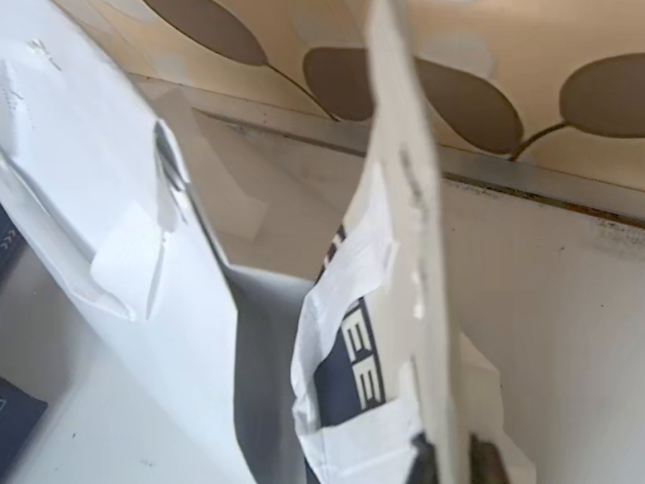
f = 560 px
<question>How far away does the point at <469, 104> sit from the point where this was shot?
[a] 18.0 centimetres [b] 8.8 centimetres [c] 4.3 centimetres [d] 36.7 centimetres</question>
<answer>[d] 36.7 centimetres</answer>
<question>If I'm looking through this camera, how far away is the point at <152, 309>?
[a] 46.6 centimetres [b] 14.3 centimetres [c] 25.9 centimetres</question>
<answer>[c] 25.9 centimetres</answer>
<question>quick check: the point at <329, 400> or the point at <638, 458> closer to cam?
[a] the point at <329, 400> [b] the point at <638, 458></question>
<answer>[a] the point at <329, 400></answer>
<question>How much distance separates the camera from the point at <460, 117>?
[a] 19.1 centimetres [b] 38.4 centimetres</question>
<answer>[b] 38.4 centimetres</answer>
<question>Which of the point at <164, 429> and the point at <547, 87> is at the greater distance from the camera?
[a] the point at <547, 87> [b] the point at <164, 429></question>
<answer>[b] the point at <164, 429></answer>
